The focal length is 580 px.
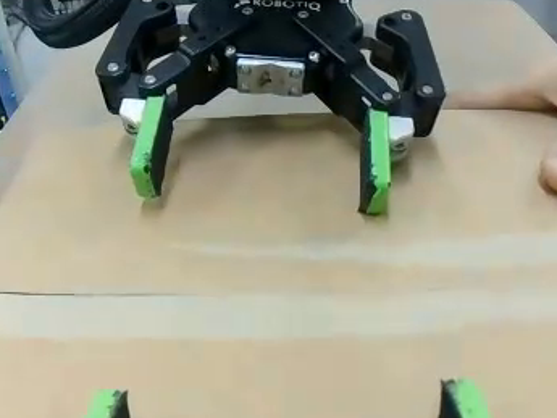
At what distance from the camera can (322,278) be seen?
0.675 ft

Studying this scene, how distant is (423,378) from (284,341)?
46 mm

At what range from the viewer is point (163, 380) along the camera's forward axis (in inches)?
6.83

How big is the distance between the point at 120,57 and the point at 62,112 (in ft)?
1.058

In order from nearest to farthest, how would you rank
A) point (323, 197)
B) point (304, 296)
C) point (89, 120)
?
point (304, 296)
point (323, 197)
point (89, 120)

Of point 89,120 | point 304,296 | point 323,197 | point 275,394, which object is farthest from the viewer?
point 89,120

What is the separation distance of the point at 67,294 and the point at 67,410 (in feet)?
0.173

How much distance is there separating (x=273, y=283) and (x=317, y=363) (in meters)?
0.038

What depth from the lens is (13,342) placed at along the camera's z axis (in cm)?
18.6

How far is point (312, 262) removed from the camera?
21.3 centimetres

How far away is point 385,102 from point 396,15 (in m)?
0.056

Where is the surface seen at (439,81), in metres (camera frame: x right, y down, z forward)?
(0.070, -0.056, 0.243)

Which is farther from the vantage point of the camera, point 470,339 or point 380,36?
point 380,36

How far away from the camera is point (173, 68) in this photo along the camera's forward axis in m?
0.245

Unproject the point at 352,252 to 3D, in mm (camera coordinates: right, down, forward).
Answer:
(28, 16, 216)

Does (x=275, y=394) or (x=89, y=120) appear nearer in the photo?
(x=275, y=394)

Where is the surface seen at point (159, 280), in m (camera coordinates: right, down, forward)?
(-0.044, 0.026, 0.210)

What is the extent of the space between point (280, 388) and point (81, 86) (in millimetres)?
494

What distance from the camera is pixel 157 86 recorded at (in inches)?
9.39

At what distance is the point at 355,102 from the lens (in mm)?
251

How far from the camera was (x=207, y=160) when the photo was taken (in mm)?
270

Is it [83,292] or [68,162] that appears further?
[68,162]

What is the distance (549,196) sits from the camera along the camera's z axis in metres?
0.236
